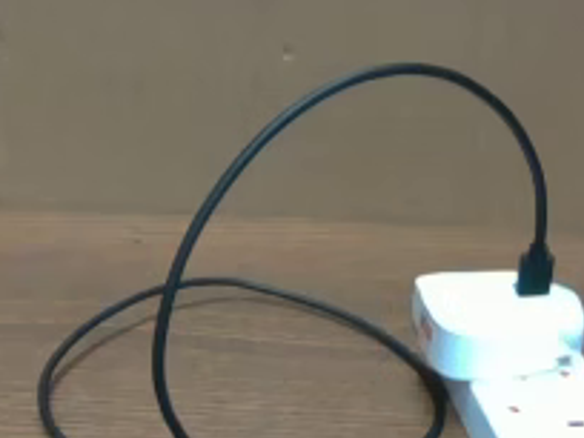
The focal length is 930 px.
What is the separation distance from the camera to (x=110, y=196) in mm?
627

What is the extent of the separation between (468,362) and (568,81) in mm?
250

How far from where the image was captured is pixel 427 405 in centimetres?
44.2

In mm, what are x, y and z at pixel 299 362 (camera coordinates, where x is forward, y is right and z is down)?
(468, 2, 72)

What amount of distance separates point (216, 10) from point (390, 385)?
0.857 feet

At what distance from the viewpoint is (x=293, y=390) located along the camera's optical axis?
44.7 cm

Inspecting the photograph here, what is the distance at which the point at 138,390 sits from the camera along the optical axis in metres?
0.437

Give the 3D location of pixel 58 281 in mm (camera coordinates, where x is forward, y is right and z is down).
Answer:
(529, -136, 37)

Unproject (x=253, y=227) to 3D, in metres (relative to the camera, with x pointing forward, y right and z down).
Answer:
(0.616, -0.027, 0.006)

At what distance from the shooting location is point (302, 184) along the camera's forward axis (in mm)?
628

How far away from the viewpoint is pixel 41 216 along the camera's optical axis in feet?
2.012

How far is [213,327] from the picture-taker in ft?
1.626

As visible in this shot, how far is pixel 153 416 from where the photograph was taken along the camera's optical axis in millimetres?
419

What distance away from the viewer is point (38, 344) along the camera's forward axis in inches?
18.36
